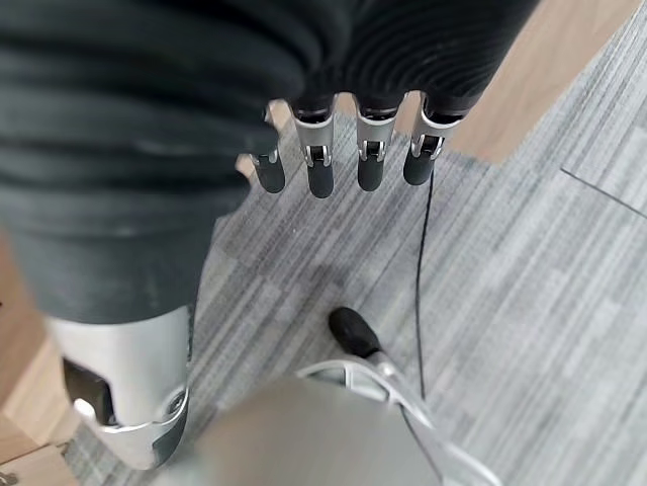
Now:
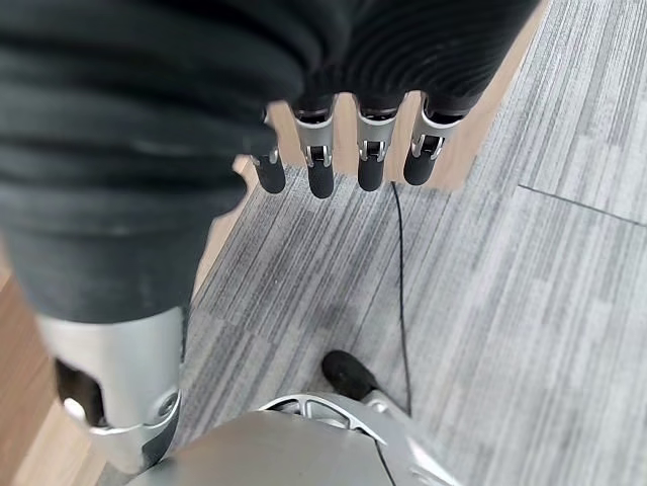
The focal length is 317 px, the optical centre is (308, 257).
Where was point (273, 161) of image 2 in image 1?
on the gripper
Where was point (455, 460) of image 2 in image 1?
[439, 422]
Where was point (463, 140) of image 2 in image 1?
[521, 112]
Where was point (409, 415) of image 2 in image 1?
[405, 377]
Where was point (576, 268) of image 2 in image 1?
[597, 265]
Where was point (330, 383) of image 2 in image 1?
[334, 336]
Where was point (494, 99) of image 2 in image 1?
[576, 73]
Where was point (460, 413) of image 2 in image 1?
[451, 382]
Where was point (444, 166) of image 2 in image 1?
[492, 136]
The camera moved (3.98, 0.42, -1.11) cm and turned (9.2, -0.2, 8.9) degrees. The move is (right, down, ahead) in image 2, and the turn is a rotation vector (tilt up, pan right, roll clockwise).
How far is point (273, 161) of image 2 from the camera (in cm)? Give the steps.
In image 1: it moves with the camera, so can't triangulate
Depth by eye ≈ 15.5 cm
